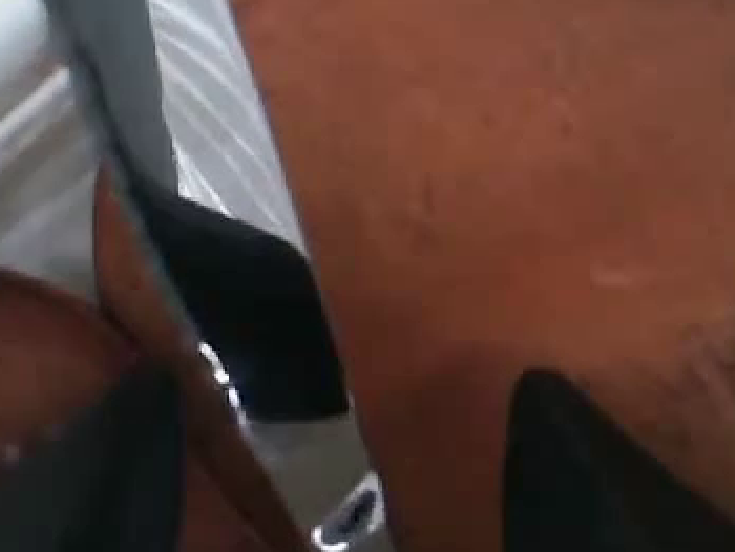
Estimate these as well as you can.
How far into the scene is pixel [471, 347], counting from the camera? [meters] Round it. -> 0.14
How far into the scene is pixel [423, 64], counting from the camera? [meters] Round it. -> 0.12
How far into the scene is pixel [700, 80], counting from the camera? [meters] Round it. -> 0.12
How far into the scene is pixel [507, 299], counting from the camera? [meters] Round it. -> 0.14
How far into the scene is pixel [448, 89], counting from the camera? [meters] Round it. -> 0.13
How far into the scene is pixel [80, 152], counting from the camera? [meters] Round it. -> 0.17
